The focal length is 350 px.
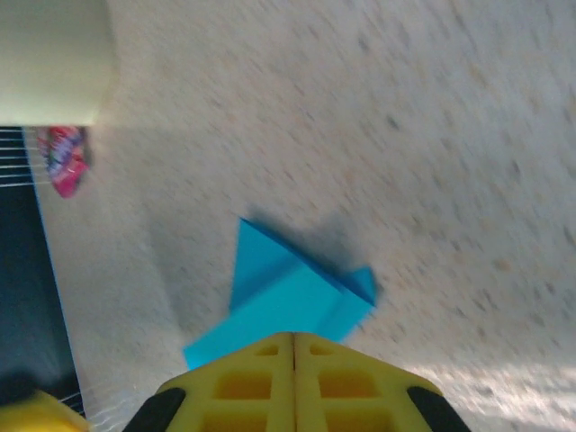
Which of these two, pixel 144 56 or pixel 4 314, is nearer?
pixel 144 56

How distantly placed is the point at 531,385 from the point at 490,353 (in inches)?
0.52

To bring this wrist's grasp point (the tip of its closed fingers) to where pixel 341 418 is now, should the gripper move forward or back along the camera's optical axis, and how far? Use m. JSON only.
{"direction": "back", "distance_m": 0.034}

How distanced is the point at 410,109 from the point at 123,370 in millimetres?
436

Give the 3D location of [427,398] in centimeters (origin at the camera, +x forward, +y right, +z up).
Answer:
(6.0, 2.4, -3.1)

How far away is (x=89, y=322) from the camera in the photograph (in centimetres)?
50.4

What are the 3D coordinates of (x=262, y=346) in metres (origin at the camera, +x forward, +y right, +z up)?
(0.082, -0.006, -0.030)

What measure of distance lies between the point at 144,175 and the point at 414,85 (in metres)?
0.23

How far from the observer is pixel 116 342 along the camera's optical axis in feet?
1.36

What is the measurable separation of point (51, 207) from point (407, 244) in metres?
0.62

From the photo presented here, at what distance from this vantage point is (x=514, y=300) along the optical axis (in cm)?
10.5

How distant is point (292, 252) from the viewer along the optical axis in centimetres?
16.5

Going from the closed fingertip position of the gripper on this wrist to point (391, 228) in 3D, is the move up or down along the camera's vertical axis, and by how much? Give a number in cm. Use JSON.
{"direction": "up", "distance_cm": 3.1}

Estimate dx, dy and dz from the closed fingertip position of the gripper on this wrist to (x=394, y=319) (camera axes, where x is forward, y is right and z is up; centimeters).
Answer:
(4.3, 3.9, -0.4)

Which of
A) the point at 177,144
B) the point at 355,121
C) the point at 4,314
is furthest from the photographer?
the point at 4,314

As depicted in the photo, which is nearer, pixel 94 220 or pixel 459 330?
pixel 459 330

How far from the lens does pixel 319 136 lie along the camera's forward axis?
15.0cm

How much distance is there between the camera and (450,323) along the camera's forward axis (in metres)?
0.12

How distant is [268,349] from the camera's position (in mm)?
82

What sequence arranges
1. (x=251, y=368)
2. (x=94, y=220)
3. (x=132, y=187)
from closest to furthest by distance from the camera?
1. (x=251, y=368)
2. (x=132, y=187)
3. (x=94, y=220)

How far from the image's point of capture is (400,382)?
65 mm

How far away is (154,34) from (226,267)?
0.547 feet

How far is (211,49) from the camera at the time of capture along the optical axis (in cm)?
19.5

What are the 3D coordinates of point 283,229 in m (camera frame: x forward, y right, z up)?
(0.175, -0.003, -0.005)

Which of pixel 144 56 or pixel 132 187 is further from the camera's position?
pixel 132 187

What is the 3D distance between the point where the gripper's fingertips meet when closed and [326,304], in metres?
0.06

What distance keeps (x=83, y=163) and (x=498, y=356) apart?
1.316ft
